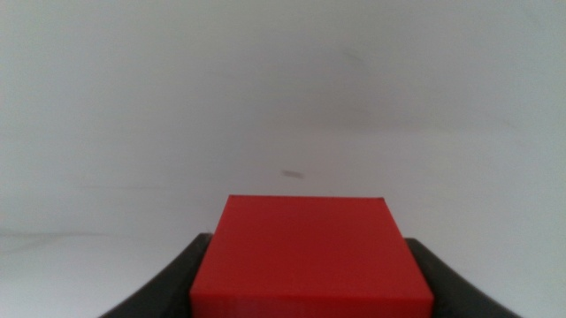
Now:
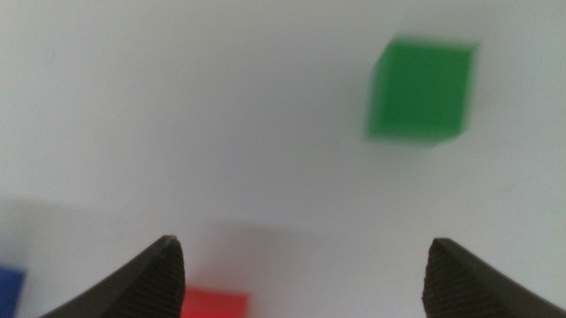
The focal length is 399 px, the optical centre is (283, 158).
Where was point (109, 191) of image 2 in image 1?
out of view
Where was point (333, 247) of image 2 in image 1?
[137, 44]
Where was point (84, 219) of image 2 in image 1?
out of view
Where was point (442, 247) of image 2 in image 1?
on the gripper
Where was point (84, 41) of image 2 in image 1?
out of view
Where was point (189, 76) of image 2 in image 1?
out of view
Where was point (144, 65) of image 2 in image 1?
out of view
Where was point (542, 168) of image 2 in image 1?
out of view
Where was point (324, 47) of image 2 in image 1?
out of view
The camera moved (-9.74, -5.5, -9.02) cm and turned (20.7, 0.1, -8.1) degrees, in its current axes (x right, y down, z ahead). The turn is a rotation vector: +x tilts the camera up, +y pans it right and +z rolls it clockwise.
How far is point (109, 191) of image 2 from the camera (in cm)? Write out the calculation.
Same point in image 1: out of view, so can't triangulate
Estimated depth ≈ 28.9 cm
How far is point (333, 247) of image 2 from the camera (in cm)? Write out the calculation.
Same point in image 1: (137, 44)
Lens distortion: small
Without the rotation = (137, 44) rotated by (-20.7, -0.1, 8.1) degrees = (149, 172)
Parallax in x = 149 - 333 = -184 px
Pixels from centre = 149 - 283 = -134 px
Depth = (focal length * move right - pixels from centre * move ahead) / parallax = (399 * (-9.74) - (-134) * (-9.02)) / (-184) = (-3886.26 - 1208.68) / (-184) = -5094.94 / (-184) = 27.7 cm
